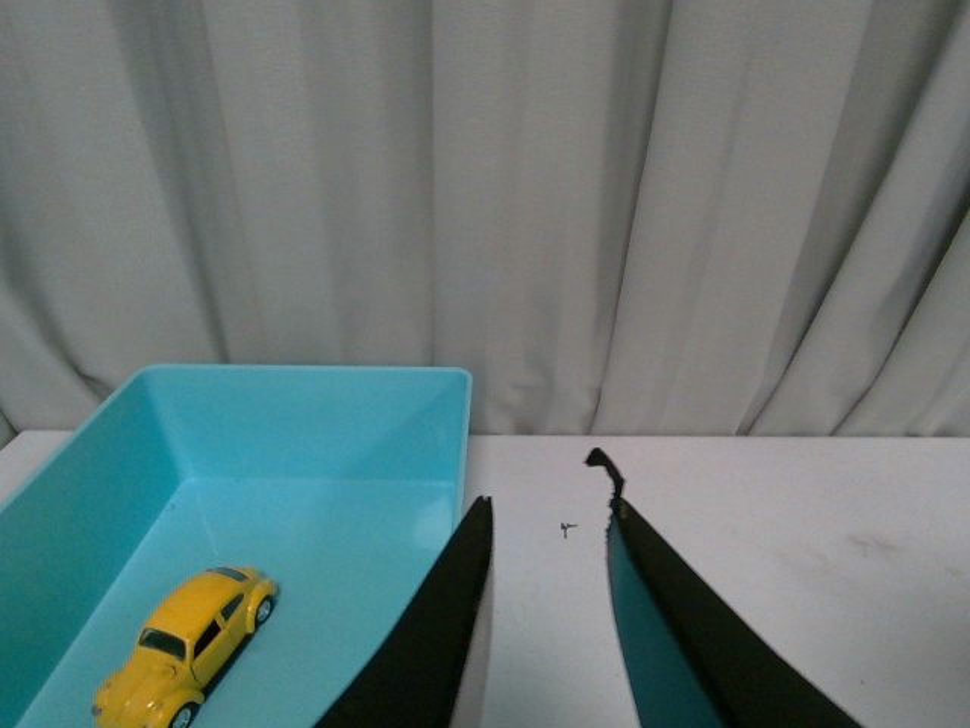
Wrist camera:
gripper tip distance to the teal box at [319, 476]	40.9 cm
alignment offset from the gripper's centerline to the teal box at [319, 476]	left 14.0 cm, then down 24.3 cm
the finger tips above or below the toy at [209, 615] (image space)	above
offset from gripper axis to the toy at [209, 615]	left 15.6 cm, then down 20.5 cm
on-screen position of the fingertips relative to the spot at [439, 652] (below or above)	above
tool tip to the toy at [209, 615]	29.3 cm
